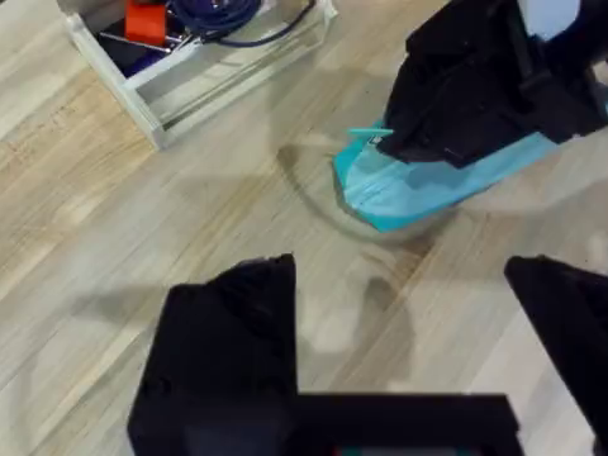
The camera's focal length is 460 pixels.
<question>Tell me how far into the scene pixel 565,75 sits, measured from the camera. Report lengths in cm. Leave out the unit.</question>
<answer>21.6</answer>
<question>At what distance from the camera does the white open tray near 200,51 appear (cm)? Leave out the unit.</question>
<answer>35.8</answer>
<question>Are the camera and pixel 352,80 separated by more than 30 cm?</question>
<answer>Yep</answer>
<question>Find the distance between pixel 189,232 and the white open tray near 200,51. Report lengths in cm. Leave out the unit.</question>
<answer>14.1</answer>
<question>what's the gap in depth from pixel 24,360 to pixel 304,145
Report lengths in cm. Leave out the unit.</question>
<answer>7.1</answer>
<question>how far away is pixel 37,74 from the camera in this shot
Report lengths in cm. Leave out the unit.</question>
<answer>37.2</answer>
